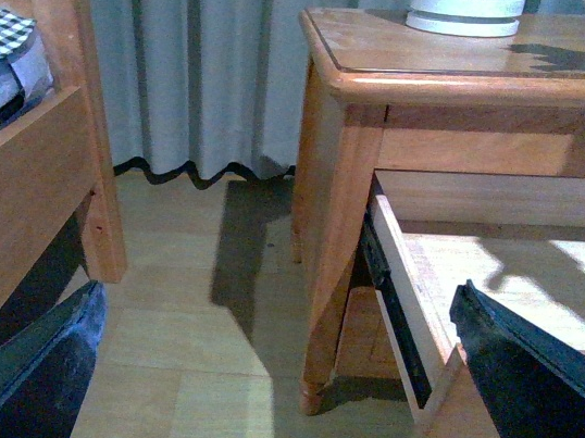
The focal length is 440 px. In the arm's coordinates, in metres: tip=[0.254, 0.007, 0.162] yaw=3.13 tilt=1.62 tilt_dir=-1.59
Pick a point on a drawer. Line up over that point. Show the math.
Drawer: at (510, 234)
Going straight down, the gripper lands: below the image
Gap right in the image ≈ 0.266 m
Gap up in the image ≈ 0.284 m
Image right, in the arm's axes = (cos(yaw), sin(yaw)) = (cos(3.13), sin(3.13)) = (-1.000, 0.012)
Image up, in the arm's axes = (-sin(yaw), cos(yaw)) = (-0.012, -1.000)
Move = gap right · image right + gap up · image up = 0.266 · (-1.000, 0.012) + 0.284 · (-0.012, -1.000) = (-0.269, -0.281) m
New position = tip + move = (0.254, 0.007) + (-0.269, -0.281) = (-0.015, -0.274) m
Length of the move = √((-0.269)² + (-0.281)²) = 0.389 m
Already lined up (within 0.02 m)? 0.389 ≥ 0.02, so no
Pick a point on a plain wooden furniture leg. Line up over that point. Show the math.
Plain wooden furniture leg: at (348, 132)
Going straight down, the gripper lands: below the image
Gap right in the image ≈ 0.091 m
Gap up in the image ≈ 0.284 m
Image right, in the arm's axes = (cos(yaw), sin(yaw)) = (cos(3.13), sin(3.13)) = (-1.000, 0.012)
Image up, in the arm's axes = (-sin(yaw), cos(yaw)) = (-0.012, -1.000)
Move = gap right · image right + gap up · image up = 0.091 · (-1.000, 0.012) + 0.284 · (-0.012, -1.000) = (-0.094, -0.283) m
New position = tip + move = (0.254, 0.007) + (-0.094, -0.283) = (0.160, -0.276) m
Length of the move = √((-0.094)² + (-0.283)²) = 0.298 m
Already lined up (within 0.02 m)? 0.298 ≥ 0.02, so no
